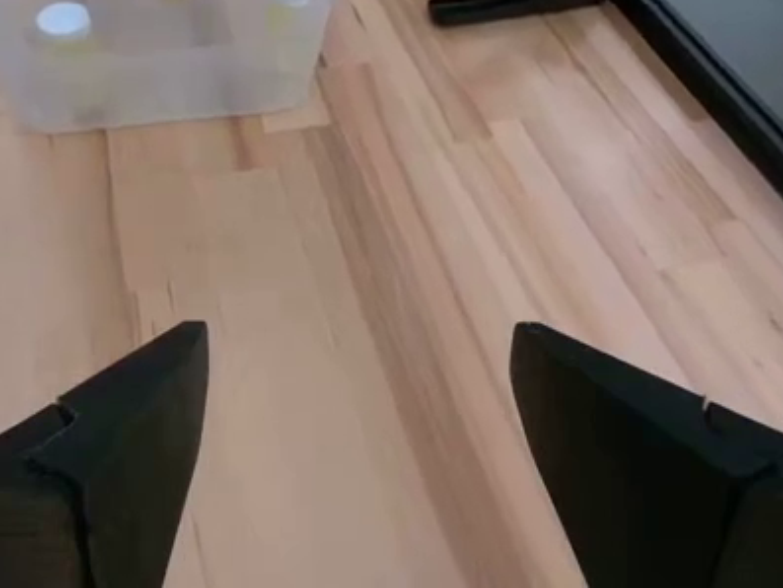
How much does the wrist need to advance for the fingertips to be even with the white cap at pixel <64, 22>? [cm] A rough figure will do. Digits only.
26
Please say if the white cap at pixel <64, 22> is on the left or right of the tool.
left
